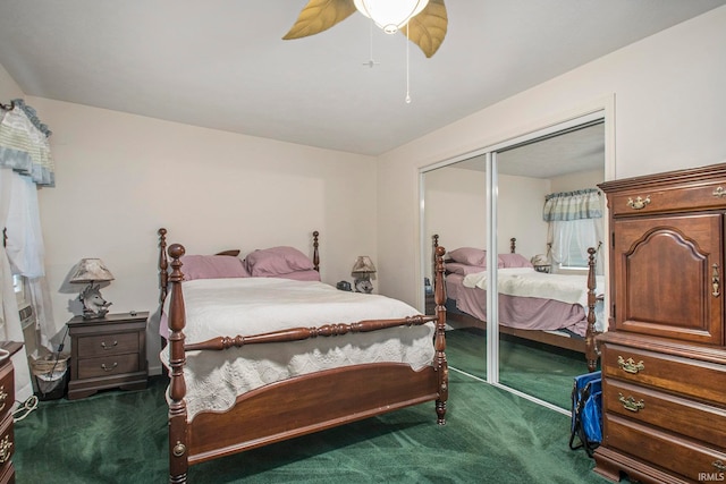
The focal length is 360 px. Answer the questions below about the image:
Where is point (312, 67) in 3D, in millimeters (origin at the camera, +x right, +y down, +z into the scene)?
(-350, -1210, 2486)

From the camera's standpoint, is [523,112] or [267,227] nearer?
[523,112]

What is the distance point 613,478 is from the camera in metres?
1.83

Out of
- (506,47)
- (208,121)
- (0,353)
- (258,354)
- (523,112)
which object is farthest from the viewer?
(208,121)

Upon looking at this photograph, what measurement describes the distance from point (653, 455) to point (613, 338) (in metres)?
0.54

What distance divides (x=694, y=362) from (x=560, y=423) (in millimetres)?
1109

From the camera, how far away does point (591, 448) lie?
6.78 ft

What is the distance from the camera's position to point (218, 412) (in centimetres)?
171

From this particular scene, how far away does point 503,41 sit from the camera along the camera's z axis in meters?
2.16

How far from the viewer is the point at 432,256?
3977mm

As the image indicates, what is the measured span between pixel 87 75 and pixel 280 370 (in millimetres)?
2558

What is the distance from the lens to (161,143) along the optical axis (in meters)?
3.52

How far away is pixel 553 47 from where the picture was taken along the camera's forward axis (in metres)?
2.22

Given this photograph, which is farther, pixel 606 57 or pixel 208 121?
pixel 208 121

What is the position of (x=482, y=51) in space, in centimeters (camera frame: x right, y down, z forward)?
(76, -121, 227)

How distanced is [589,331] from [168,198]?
12.5 ft

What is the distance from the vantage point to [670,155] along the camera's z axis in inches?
79.4

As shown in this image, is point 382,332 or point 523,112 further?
point 523,112

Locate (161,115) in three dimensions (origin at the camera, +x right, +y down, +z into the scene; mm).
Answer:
(-1898, -1198, 3385)

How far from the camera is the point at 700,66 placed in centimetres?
192

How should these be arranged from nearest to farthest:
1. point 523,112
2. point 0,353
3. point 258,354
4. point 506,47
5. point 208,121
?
1. point 0,353
2. point 258,354
3. point 506,47
4. point 523,112
5. point 208,121

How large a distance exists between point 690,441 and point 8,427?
9.39 ft

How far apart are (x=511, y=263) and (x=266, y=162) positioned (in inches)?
110
